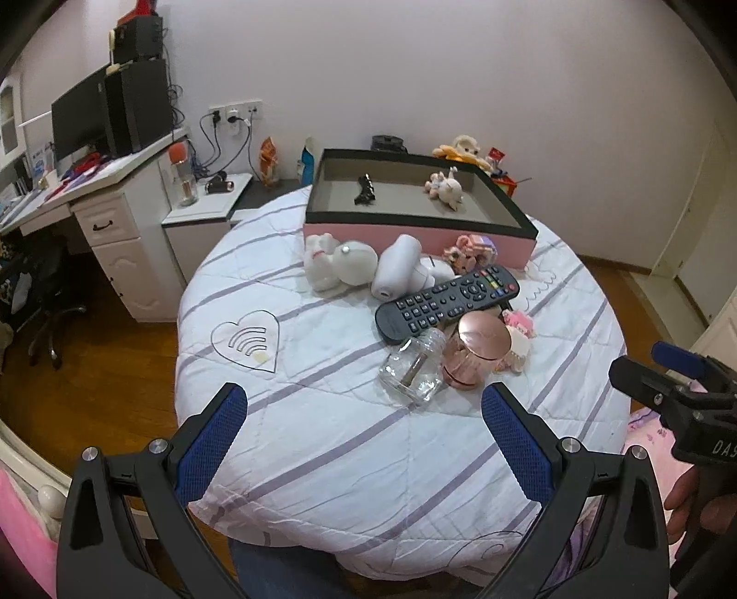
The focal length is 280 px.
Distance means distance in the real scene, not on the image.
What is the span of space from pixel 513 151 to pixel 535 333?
1.303 metres

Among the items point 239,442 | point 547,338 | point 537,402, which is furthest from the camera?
point 547,338

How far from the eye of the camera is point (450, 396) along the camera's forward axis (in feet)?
0.695

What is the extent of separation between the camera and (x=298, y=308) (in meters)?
0.264

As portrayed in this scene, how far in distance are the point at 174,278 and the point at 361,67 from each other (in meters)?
1.175

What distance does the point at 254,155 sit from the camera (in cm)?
109.9

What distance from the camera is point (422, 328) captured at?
23.8 cm

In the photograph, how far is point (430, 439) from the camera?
0.610 feet

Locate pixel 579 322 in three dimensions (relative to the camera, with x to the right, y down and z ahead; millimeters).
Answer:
(268, 24, 274)

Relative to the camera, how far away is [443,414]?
20.0 centimetres

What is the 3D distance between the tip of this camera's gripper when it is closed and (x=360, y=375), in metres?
0.093

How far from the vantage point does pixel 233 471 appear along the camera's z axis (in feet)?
0.532

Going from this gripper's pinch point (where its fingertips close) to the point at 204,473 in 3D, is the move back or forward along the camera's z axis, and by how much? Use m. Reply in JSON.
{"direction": "back", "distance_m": 0.063}

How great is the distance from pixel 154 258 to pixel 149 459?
1.101 metres

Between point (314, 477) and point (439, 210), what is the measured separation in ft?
1.287

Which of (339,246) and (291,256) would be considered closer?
(339,246)

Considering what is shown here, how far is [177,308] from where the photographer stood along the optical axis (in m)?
1.055

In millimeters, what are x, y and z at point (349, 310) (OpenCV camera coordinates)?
(-11, 7, 267)

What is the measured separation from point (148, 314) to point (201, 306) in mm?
1130

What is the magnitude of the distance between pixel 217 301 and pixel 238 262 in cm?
6.1

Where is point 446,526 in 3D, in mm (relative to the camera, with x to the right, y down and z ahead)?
(57, 149, 140)

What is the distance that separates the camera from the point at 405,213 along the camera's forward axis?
0.397m

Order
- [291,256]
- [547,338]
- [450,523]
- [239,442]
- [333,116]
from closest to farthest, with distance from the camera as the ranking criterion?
1. [450,523]
2. [239,442]
3. [547,338]
4. [291,256]
5. [333,116]

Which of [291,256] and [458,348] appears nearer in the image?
[458,348]

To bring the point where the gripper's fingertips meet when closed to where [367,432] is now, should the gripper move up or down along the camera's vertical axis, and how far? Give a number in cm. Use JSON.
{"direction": "down", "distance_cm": 5.8}

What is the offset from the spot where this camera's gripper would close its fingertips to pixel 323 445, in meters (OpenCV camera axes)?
(-0.026, 0.065, 0.049)

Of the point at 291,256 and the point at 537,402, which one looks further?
the point at 291,256
